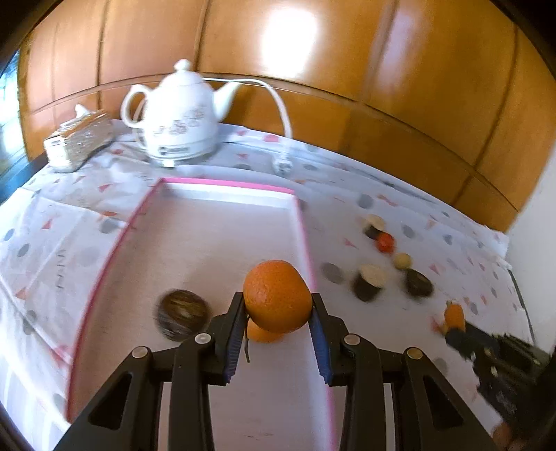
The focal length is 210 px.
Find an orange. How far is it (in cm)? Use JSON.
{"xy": [278, 301], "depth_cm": 10.1}
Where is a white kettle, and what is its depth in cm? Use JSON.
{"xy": [184, 110], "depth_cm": 27.8}
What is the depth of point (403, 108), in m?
0.348
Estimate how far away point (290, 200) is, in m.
0.279
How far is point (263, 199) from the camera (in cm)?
28.5
